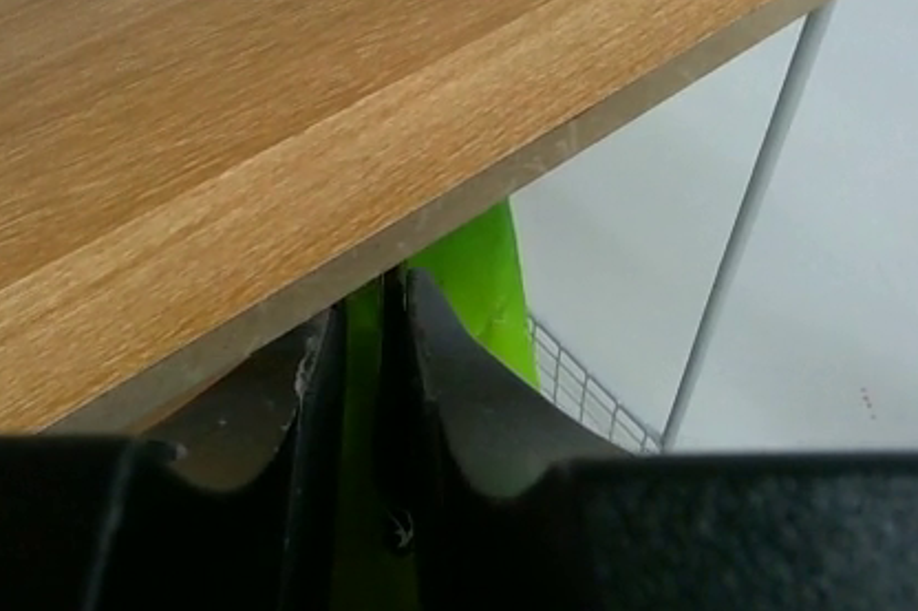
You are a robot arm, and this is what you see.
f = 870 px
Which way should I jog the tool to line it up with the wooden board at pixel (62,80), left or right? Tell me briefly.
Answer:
Looks like left.
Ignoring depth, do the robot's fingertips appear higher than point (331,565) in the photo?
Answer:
Yes.
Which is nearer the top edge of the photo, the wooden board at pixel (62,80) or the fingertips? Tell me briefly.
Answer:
The wooden board at pixel (62,80) is nearer the top of the photo than the fingertips.
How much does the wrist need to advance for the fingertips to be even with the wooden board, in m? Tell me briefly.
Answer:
Estimated 0.018 m.
